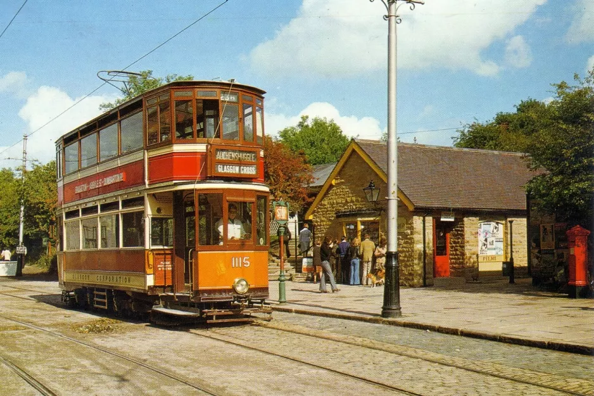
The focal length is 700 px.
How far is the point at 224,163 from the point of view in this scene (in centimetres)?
1377

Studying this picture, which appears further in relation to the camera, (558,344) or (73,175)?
(73,175)

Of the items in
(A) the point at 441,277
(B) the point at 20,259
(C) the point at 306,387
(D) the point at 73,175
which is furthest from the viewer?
(B) the point at 20,259

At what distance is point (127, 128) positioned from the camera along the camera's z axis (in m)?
15.7

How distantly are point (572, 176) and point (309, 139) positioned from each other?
204 feet

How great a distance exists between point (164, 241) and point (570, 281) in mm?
10048

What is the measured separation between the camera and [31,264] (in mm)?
59188

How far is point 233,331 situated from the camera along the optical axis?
1334cm

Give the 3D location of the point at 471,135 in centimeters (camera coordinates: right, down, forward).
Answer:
(1551, -552, 6203)

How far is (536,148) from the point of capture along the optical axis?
61.3 ft

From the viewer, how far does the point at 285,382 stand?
8.15m

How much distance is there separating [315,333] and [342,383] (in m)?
4.70

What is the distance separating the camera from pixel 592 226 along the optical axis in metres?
18.4

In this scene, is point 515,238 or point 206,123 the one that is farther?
point 515,238

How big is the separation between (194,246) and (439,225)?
46.5ft

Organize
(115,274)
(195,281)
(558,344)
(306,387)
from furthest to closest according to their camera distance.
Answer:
(115,274), (195,281), (558,344), (306,387)

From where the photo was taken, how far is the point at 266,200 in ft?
46.9

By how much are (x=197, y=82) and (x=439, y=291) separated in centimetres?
1134

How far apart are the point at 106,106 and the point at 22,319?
3528 centimetres

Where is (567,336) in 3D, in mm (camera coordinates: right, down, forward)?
(4287, 2196, 11047)

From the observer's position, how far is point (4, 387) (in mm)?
7992

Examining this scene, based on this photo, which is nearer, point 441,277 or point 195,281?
point 195,281

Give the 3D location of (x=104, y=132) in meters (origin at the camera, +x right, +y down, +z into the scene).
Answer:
(-4.70, -1.60, 17.00)
